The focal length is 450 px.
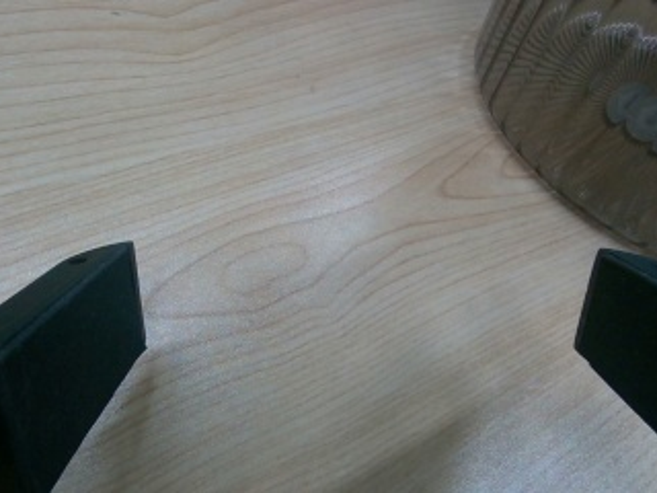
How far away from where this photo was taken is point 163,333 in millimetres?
106

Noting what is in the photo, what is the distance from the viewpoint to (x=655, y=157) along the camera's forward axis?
12.9cm

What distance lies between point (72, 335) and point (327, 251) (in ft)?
0.24

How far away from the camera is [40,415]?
58 mm

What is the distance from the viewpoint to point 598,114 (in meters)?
0.14

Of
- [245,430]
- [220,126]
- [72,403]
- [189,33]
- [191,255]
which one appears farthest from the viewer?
[189,33]

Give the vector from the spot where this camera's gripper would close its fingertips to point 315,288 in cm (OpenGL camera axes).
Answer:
(-1.1, -0.4, -0.7)

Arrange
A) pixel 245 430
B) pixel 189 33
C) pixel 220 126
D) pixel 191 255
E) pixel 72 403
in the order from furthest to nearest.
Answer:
pixel 189 33 > pixel 220 126 > pixel 191 255 > pixel 245 430 > pixel 72 403

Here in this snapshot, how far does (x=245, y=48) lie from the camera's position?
173 mm

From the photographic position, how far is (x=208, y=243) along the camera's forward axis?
0.400 ft

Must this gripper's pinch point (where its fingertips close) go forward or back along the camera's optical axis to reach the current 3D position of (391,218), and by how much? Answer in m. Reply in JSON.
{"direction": "forward", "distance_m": 0.025}

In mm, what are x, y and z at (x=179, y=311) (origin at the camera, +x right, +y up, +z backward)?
(-37, -16, -110)

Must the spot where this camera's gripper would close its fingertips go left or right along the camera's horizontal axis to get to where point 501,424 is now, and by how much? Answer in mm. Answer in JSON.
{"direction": "right", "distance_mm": 35}

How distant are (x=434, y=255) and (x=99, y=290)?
0.304 feet

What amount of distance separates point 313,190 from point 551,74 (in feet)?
0.28

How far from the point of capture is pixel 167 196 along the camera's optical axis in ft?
0.42

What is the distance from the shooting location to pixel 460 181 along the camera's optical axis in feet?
0.50

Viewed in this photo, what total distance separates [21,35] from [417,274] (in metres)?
0.16

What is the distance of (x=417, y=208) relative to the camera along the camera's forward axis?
0.469 ft

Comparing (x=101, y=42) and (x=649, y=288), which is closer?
(x=649, y=288)

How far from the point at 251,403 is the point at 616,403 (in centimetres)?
9.5

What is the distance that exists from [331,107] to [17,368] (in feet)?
0.44

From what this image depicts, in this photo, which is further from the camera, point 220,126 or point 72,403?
point 220,126

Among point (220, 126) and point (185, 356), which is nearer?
point (185, 356)

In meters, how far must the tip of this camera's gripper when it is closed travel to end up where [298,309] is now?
0.02

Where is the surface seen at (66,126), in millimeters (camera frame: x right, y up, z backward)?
(-81, 37, -135)

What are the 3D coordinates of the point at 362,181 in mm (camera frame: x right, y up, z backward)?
(11, 21, -145)
